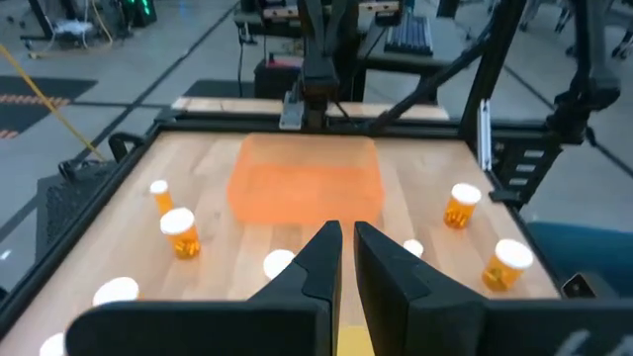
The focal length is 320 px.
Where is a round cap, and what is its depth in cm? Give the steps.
Position in the image: (179, 219)
Edge pixels: (160, 221), (194, 221)
Size in the image = 194 - 160 = 34 px
Actual size ≈ 4.6 cm
Distance = focal length · actual size / size in the image = 320 · 4.6 / 34 = 43.3 cm
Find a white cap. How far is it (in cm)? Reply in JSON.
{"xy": [512, 252], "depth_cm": 42.2}
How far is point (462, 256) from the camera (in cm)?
49.7
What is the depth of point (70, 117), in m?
2.40
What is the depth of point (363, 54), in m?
1.01
